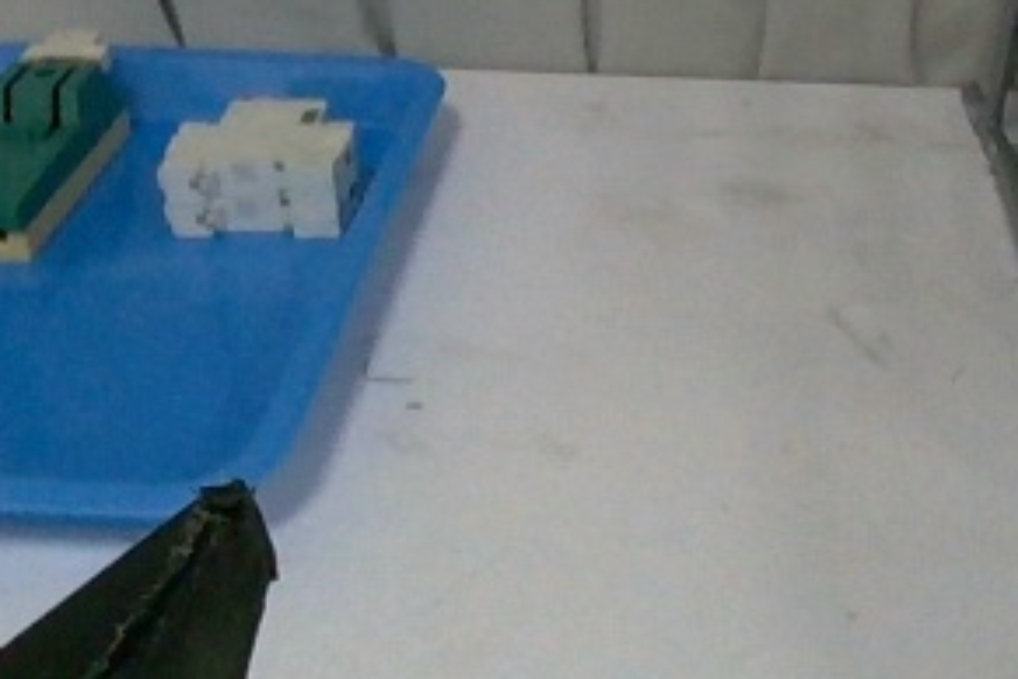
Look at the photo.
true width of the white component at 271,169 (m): 0.084
